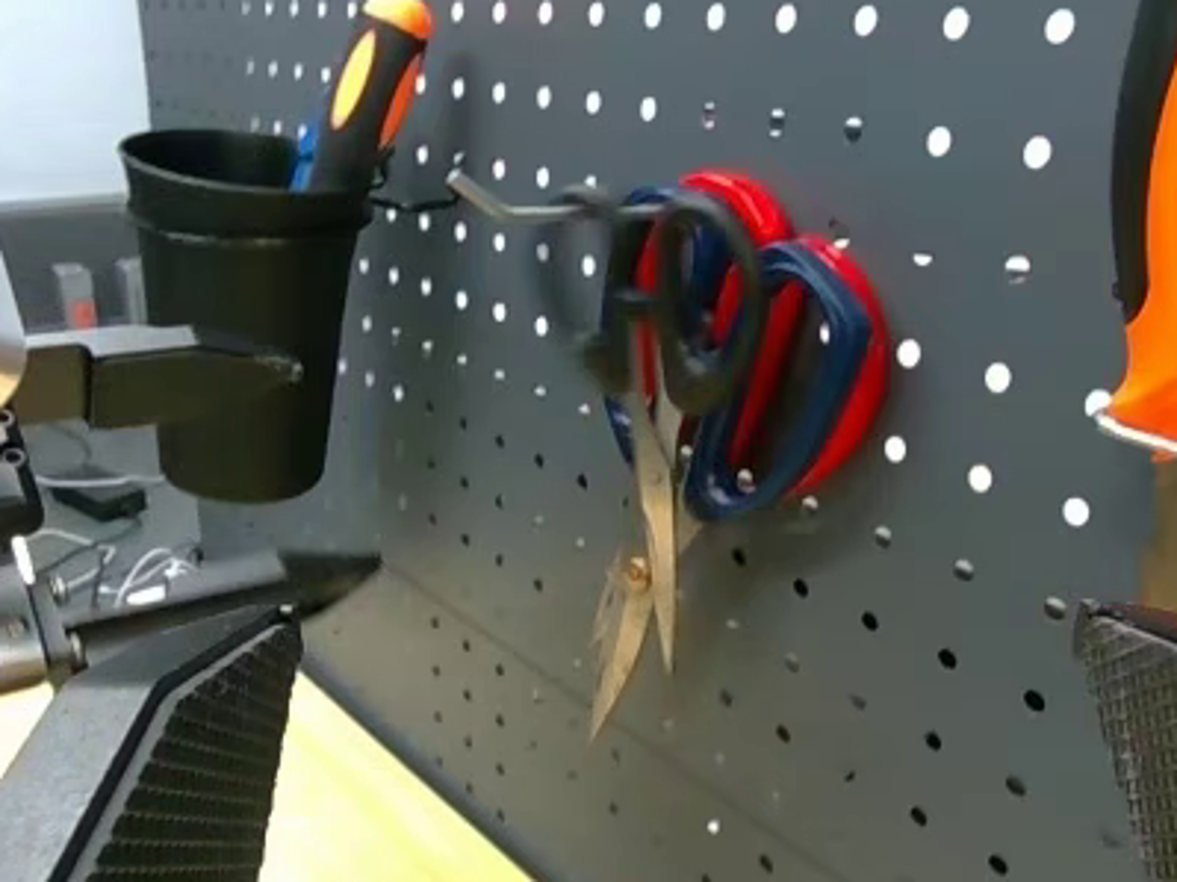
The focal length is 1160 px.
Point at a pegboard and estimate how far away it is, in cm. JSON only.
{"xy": [851, 830], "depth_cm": 32.8}
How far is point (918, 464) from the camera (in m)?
0.279
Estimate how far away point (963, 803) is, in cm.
29.5
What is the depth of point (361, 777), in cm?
52.9
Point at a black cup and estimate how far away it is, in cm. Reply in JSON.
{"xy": [246, 255], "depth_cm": 35.7}
